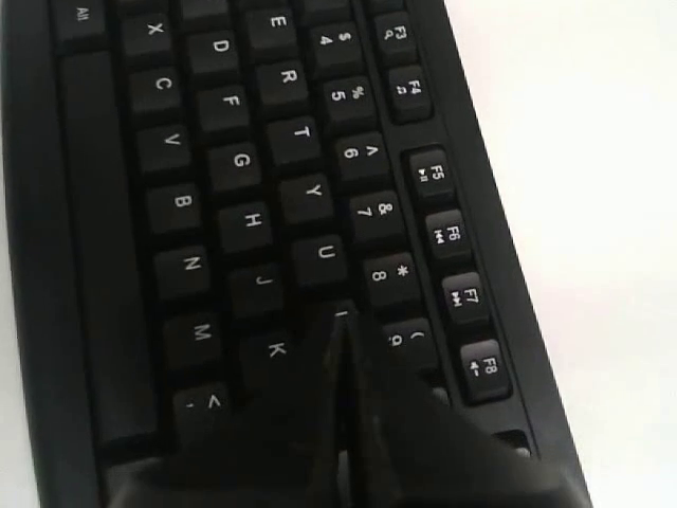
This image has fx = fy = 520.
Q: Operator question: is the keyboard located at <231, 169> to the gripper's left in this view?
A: Yes
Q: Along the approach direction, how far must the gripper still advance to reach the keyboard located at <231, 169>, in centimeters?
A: 5.0 centimeters
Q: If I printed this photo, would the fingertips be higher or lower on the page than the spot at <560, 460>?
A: Higher
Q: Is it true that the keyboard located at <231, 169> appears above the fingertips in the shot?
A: Yes
